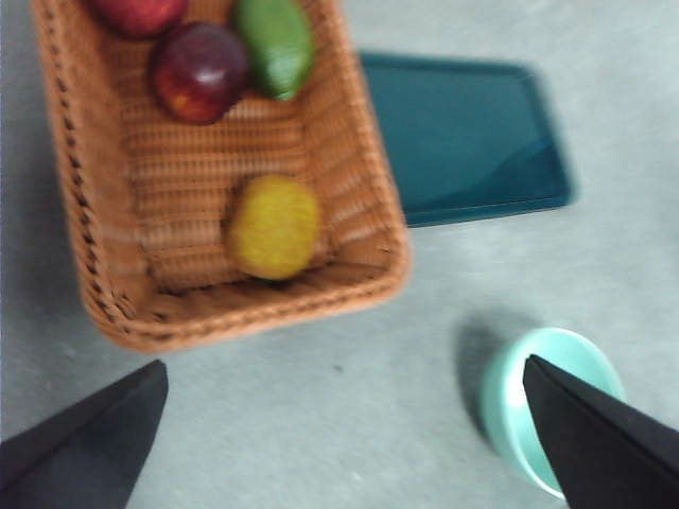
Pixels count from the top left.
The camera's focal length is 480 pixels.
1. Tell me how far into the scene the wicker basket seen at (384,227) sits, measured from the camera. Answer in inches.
13.0
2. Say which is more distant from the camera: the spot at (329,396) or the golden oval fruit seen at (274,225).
spot at (329,396)
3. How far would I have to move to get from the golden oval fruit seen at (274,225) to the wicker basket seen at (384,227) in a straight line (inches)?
3.0
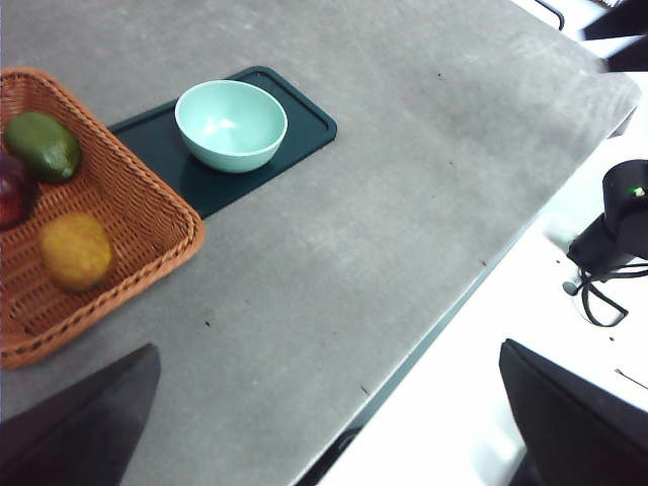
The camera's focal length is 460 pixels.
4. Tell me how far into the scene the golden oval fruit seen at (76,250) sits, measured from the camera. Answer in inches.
15.2
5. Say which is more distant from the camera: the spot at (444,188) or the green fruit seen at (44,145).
spot at (444,188)
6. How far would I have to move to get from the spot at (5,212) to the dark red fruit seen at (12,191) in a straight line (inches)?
0.8
